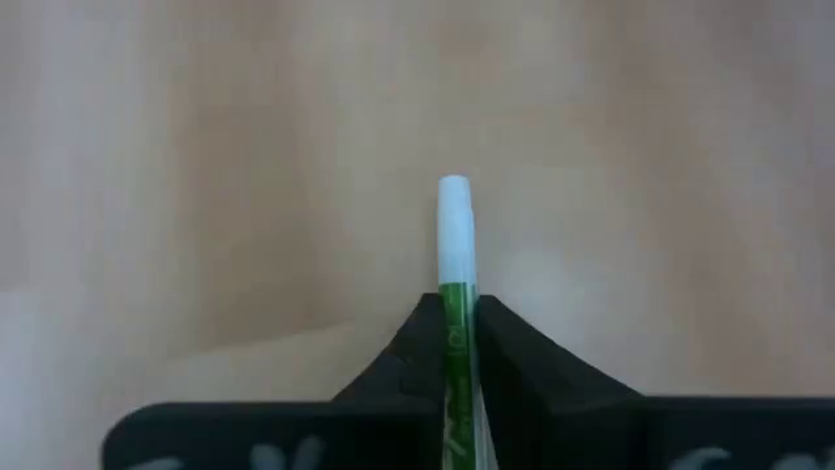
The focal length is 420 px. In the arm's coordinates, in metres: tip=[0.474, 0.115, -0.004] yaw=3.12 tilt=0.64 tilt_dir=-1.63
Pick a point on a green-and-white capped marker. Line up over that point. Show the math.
Green-and-white capped marker: at (454, 282)
Where the gripper would land: (457, 312)
Offset right in the image ≈ -0.003 m
Offset up in the image ≈ 0.006 m
Image right, in the arm's axes = (cos(yaw), sin(yaw)) = (cos(3.12), sin(3.12)) = (-1.000, 0.022)
Image up, in the arm's axes = (-sin(yaw), cos(yaw)) = (-0.022, -1.000)
Move = offset right * image right + offset up * image up = -0.003 * (-1.000, 0.022) + 0.006 * (-0.022, -1.000) = (0.003, -0.006) m
Goal = tip + move = (0.474, 0.115) + (0.003, -0.006) = (0.477, 0.109) m
Distance to move = sqrt(0.003^2 + (-0.006)^2) = 0.007 m
Lined up already (within 0.02 m)? 0.007 < 0.02, so yes
